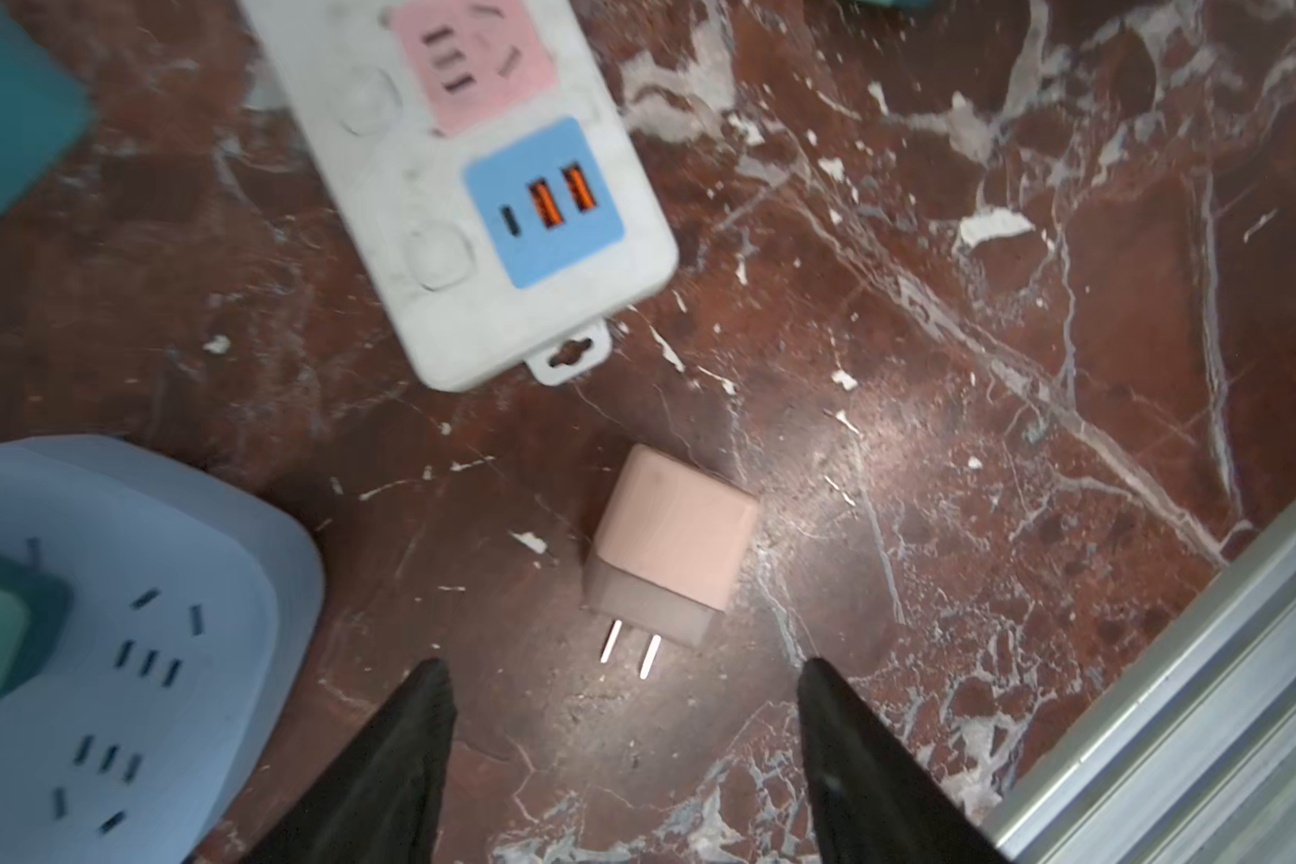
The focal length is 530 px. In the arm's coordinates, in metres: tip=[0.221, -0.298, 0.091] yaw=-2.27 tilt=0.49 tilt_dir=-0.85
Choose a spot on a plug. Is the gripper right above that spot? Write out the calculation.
Plug: pixel (679, 520)
Going straight down, the gripper lands at: (605, 581)
Error right in the picture ~ 0.021 m
Error up in the picture ~ 0.017 m
Picture right, in the arm's axes = (cos(yaw), sin(yaw)) = (cos(-2.27), sin(-2.27)) = (-0.644, -0.765)
Picture up, in the arm's axes = (-sin(yaw), cos(yaw)) = (0.765, -0.644)
Move = error right * picture right + error up * picture up = 0.021 * (-0.644, -0.765) + 0.017 * (0.765, -0.644) = (-0.001, -0.027) m
Goal = tip + move = (0.221, -0.298) + (-0.001, -0.027) = (0.220, -0.325) m
Distance to move = sqrt((-0.001)**2 + (-0.027)**2) = 0.027 m
Lined up (within 0.02 m)? 0.027 >= 0.02, so no
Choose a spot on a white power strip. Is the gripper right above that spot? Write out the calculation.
White power strip: pixel (411, 16)
Going straight down, the gripper lands at: (605, 581)
Error right in the picture ~ -0.051 m
Error up in the picture ~ 0.144 m
Picture right, in the arm's axes = (cos(yaw), sin(yaw)) = (cos(-2.27), sin(-2.27)) = (-0.644, -0.765)
Picture up, in the arm's axes = (-sin(yaw), cos(yaw)) = (0.765, -0.644)
Move = error right * picture right + error up * picture up = -0.051 * (-0.644, -0.765) + 0.144 * (0.765, -0.644) = (0.143, -0.054) m
Goal = tip + move = (0.221, -0.298) + (0.143, -0.054) = (0.364, -0.352) m
Distance to move = sqrt(0.143**2 + (-0.054)**2) = 0.153 m
Lined up (within 0.02 m)? 0.153 >= 0.02, so no
